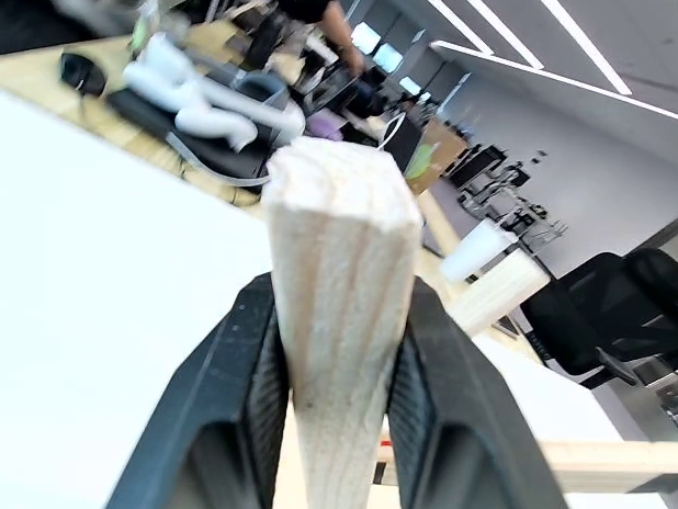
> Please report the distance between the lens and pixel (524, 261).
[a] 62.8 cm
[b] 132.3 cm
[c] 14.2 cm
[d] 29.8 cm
[d] 29.8 cm
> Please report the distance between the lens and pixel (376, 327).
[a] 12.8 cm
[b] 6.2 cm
[b] 6.2 cm
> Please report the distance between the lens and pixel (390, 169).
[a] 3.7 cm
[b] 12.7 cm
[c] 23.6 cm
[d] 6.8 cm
[d] 6.8 cm
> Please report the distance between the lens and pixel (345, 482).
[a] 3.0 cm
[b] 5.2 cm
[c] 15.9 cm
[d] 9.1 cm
[d] 9.1 cm
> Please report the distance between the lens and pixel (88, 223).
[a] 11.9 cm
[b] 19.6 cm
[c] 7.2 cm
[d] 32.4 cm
[d] 32.4 cm
